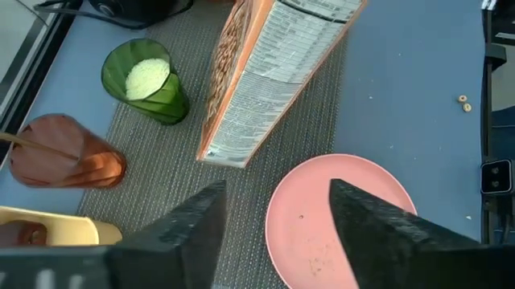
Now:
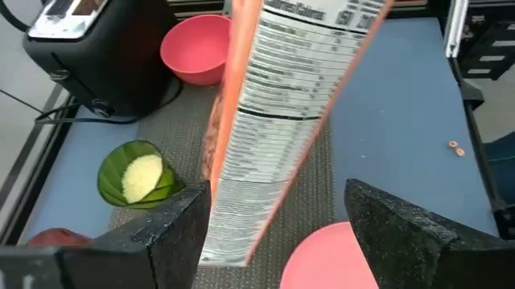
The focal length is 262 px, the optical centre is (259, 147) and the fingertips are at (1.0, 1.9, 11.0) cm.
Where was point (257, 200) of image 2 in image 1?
[271, 99]
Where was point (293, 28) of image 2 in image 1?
out of view
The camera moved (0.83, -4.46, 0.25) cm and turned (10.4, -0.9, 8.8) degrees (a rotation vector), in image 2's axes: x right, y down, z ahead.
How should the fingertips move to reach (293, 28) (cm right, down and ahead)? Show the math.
Same point in image 1: out of view, so can't triangulate
Depth ≈ 10.5 cm
Right of the camera = (x − centre x) × depth / focal length = (293 − 259) × 10.5 / 262 = 1.4 cm
Down from the camera = (y − centre y) × depth / focal length = (28 − 147) × 10.5 / 262 = -4.8 cm
Offset = (right, down, depth) − fingertips = (1.4, -4.8, 10.5) − (1.0, 1.9, 11.0) = (0.4, -6.7, -0.5) cm
Between the fingers? no
